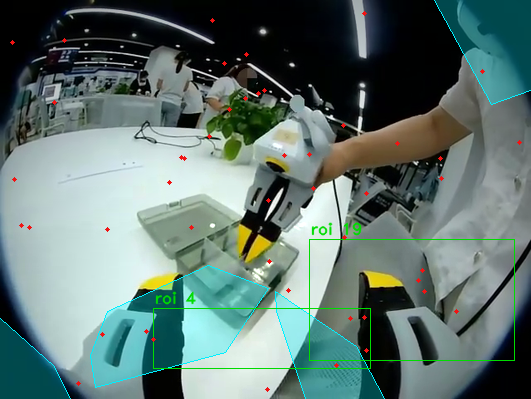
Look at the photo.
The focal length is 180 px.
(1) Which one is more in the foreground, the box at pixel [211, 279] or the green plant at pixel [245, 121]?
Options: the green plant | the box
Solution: the box
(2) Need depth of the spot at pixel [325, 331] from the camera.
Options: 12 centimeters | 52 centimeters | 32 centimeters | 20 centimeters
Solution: 20 centimeters
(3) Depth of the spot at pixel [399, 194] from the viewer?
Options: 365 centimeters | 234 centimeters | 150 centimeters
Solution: 234 centimeters
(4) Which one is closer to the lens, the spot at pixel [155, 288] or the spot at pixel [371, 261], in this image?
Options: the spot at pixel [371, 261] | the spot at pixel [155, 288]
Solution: the spot at pixel [155, 288]
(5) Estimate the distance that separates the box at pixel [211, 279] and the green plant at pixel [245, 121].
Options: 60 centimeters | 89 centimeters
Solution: 60 centimeters
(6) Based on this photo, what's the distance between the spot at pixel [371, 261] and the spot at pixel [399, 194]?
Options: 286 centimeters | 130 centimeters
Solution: 286 centimeters
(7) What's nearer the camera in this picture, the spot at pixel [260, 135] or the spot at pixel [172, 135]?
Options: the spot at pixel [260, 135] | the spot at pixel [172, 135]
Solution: the spot at pixel [260, 135]
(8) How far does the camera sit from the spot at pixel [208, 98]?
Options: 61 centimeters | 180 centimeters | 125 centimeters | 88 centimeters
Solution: 125 centimeters
